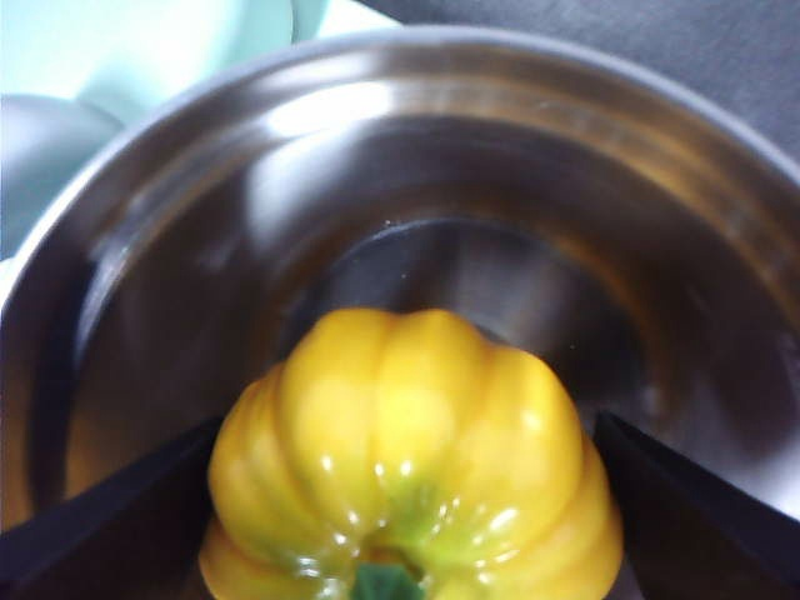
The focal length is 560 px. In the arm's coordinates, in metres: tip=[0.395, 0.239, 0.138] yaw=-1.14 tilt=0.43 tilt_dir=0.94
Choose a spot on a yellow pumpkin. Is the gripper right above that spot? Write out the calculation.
Yellow pumpkin: pixel (411, 464)
Where the gripper would land: (414, 433)
Gap right in the image ≈ 0.007 m
Gap up in the image ≈ 0.005 m (measured in the arm's xy plane; from this camera angle, the point appears below the landing spot)
Image right, in the arm's axes = (cos(yaw), sin(yaw)) = (cos(-1.14), sin(-1.14)) = (0.418, -0.909)
Image up, in the arm's axes = (-sin(yaw), cos(yaw)) = (0.909, 0.418)
Move = gap right · image right + gap up · image up = 0.007 · (0.418, -0.909) + 0.005 · (0.909, 0.418) = (0.007, -0.004) m
Target = tip + move = (0.395, 0.239) + (0.007, -0.004) = (0.402, 0.235) m
Distance to move = √(0.007² + (-0.004)²) = 0.008 m
Lined up (within 0.02 m)? 0.008 < 0.02, so yes
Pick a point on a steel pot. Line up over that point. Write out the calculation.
Steel pot: pixel (411, 138)
Where the gripper would land: (414, 433)
Gap right in the image ≈ -0.002 m
Gap up in the image ≈ 0.066 m
Image right, in the arm's axes = (cos(yaw), sin(yaw)) = (cos(-1.14), sin(-1.14)) = (0.418, -0.909)
Image up, in the arm's axes = (-sin(yaw), cos(yaw)) = (0.909, 0.418)
Move = gap right · image right + gap up · image up = -0.002 · (0.418, -0.909) + 0.066 · (0.909, 0.418) = (0.059, 0.029) m
Target = tip + move = (0.395, 0.239) + (0.059, 0.029) = (0.454, 0.268) m
Distance to move = √(0.059² + 0.029²) = 0.066 m
Already lined up (within 0.02 m)? 0.066 ≥ 0.02, so no
